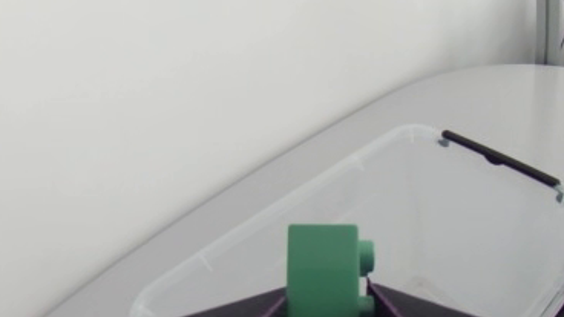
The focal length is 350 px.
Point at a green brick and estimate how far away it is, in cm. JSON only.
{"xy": [321, 276], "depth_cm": 9.7}
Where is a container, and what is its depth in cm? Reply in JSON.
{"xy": [498, 219], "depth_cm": 25.9}
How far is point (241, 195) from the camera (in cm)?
57.7
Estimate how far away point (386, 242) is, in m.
0.32
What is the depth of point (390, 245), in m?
0.33
